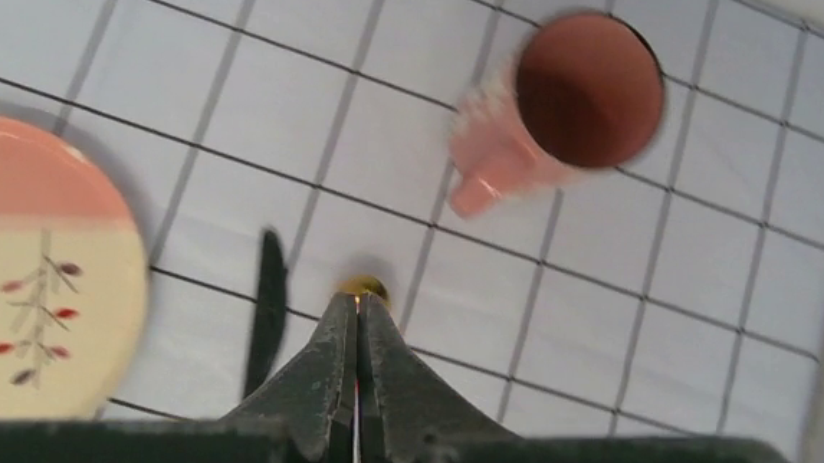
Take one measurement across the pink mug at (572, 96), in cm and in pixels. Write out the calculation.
Real size ≈ 12.3 cm
Edges: (451, 143), (657, 64)
Apparent size = sqrt((657 - 451)^2 + (143 - 64)^2) = 221 px
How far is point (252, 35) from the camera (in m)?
0.411
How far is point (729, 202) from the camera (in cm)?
46.2
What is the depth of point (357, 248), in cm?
40.9
